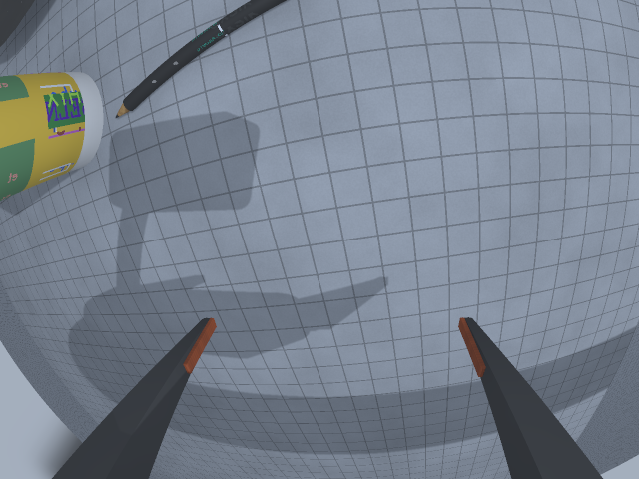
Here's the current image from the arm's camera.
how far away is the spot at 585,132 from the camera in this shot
10.7 centimetres.
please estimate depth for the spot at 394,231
14.4 centimetres.
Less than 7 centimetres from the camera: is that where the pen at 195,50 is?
No.
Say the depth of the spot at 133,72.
12.8 centimetres.
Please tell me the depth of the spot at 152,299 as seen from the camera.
18.6 centimetres.
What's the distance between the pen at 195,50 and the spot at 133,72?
4.5 centimetres.
